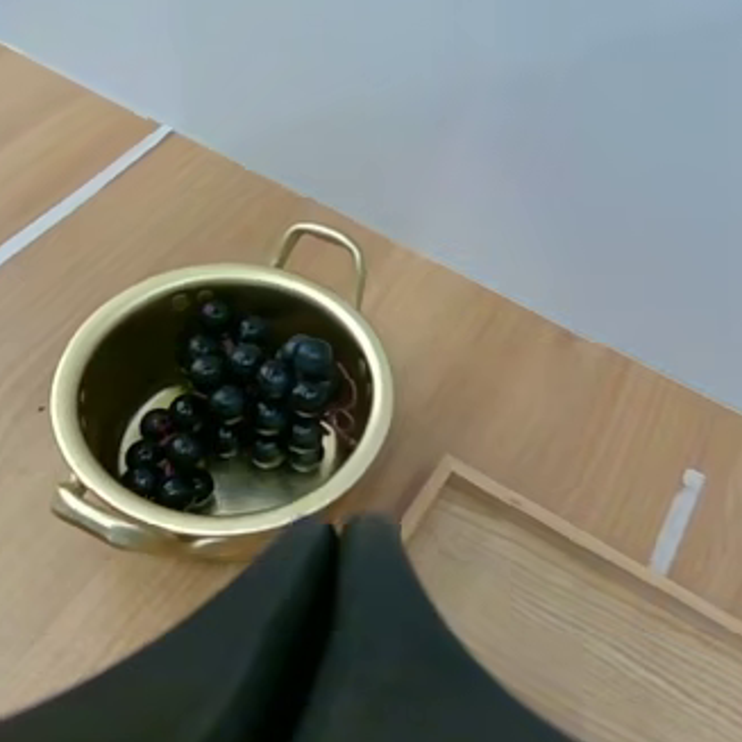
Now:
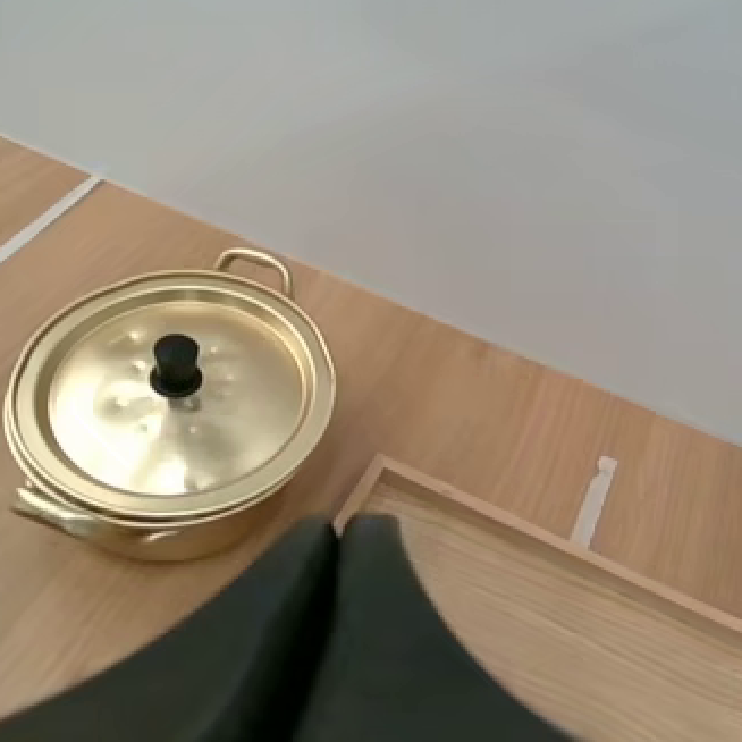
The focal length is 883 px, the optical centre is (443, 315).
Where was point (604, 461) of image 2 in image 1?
[691, 475]
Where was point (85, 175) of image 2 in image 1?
[154, 125]
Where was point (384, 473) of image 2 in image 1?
[451, 477]
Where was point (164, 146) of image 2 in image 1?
[236, 99]
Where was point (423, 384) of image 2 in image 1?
[498, 376]
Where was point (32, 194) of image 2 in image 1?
[100, 143]
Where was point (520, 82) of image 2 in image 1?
[631, 56]
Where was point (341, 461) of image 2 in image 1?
[406, 458]
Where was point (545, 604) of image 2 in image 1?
[617, 637]
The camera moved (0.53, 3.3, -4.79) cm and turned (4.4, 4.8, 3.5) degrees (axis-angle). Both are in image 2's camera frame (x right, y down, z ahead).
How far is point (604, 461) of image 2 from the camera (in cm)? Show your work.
Match in image 1: (691, 475)
Lens distortion: small
Without the rotation = (691, 475) rotated by (-4.4, -4.8, -3.5) degrees = (627, 529)
Parallax in y = 529 - 461 = 68 px
Pixels from centre = 529 - 315 = 214 px
Depth = (focal length * move down - pixels from centre * move ahead) / parallax = (883 * 3.3 - 214 * (-4.79)) / 68 = (2913.9 - (-1025.06)) / 68 = 3938.96 / 68 = 57.9 cm
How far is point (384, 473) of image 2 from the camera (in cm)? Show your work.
Match in image 1: (451, 477)
Lens distortion: small
Without the rotation = (451, 477) rotated by (-4.4, -4.8, -3.5) degrees = (389, 550)
Parallax in y = 550 - 473 = 77 px
Pixels from centre = 550 - 315 = 235 px
Depth = (focal length * move down - pixels from centre * move ahead) / parallax = (883 * 3.3 - 235 * (-4.79)) / 77 = (2913.9 - (-1125.65)) / 77 = 4039.55 / 77 = 52.5 cm
